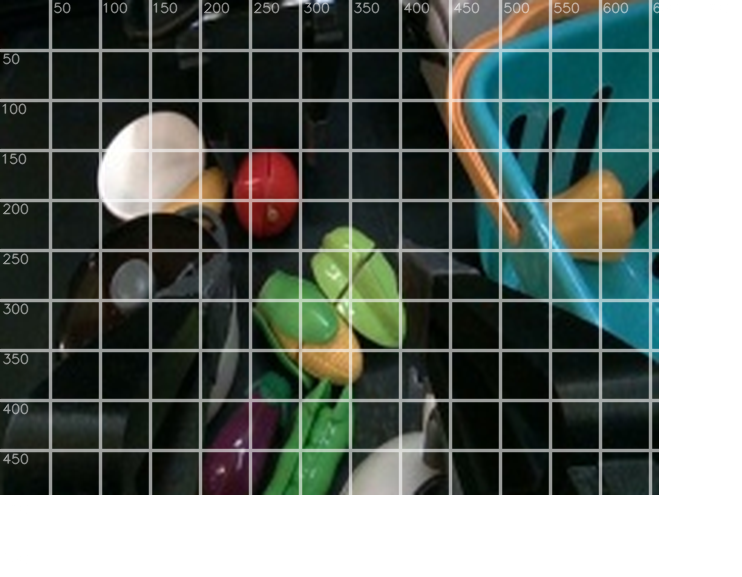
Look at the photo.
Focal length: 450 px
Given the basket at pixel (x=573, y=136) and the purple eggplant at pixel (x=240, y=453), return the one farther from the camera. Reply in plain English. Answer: For the basket at pixel (x=573, y=136) versus the purple eggplant at pixel (x=240, y=453), the deeper object is the basket.
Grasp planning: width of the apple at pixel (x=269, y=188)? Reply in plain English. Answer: The breadth of the apple at pixel (x=269, y=188) is about 53 millimetres.
